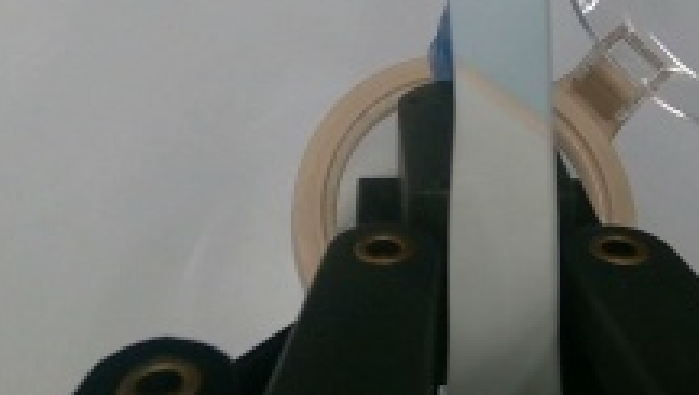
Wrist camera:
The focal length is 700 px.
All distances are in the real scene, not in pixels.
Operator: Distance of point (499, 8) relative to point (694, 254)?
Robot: 21.3 cm.
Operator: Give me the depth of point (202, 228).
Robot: 25.1 cm.
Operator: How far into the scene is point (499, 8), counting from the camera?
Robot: 8.0 cm.
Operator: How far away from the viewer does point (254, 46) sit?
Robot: 27.0 cm.
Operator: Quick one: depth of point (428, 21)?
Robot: 27.7 cm.
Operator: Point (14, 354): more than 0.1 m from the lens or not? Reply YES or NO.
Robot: YES.
